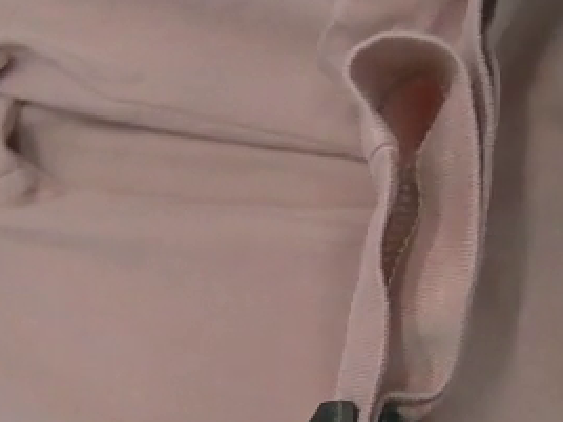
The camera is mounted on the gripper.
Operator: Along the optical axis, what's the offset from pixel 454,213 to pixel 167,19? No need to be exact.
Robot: It's 14 centimeters farther away.
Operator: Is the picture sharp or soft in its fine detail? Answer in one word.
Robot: Soft
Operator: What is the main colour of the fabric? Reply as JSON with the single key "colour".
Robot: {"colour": "pink"}
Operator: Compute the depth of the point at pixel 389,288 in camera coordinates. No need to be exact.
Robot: Around 16 centimeters.
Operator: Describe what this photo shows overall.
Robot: A close-up of soft fabric with creases and folds running across it. On the right, a ribbed band of the cloth stands up in an open loop. Small dark tips show at the bottom edge, where they meet the lower end of the band.
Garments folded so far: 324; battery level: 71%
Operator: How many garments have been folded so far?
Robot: 324 garments
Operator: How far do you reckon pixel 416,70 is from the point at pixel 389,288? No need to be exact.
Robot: It's about 4 centimeters.
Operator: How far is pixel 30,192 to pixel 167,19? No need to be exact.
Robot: My estimate is 7 centimeters.
